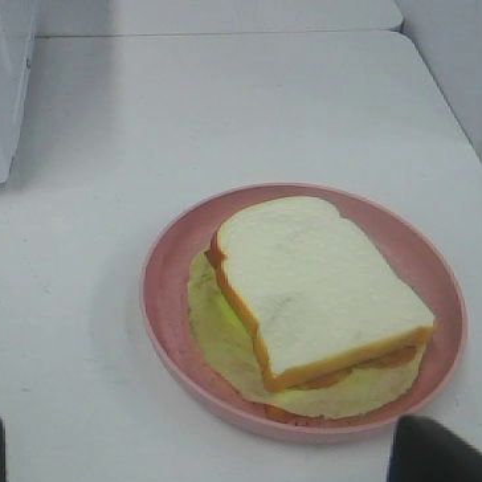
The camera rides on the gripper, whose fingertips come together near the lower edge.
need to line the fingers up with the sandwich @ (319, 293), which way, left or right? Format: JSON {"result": "right"}
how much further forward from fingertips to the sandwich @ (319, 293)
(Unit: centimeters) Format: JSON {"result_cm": 27.5}
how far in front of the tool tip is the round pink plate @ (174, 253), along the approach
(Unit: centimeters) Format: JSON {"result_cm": 34.3}
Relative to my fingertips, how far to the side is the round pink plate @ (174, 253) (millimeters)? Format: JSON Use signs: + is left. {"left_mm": 11}
